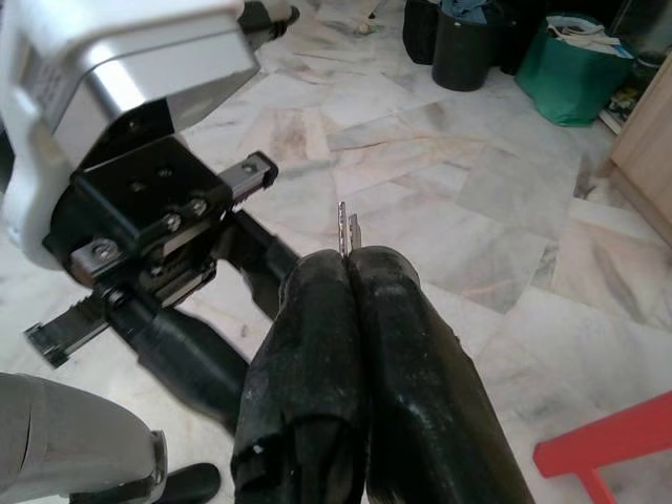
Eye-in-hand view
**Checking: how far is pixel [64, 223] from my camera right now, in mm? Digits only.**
125

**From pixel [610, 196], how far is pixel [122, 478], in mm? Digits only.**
1302

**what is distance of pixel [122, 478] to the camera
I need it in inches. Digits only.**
15.1

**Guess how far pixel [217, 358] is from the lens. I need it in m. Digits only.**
0.122

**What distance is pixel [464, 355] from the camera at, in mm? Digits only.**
64

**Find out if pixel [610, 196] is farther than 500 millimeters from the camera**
yep

